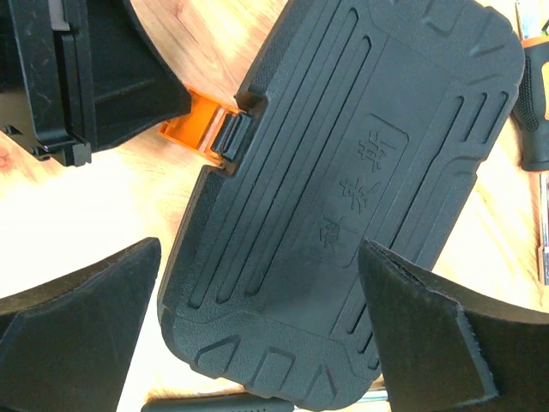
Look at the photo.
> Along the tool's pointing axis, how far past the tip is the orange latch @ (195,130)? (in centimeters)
Estimated 8.5 centimeters.
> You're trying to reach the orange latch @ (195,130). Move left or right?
From what I can see, left.
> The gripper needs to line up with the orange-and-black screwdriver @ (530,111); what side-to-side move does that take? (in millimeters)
195 millimeters to the right or so.
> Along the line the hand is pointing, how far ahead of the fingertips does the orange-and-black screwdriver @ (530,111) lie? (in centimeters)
Roughly 12.6 centimeters.
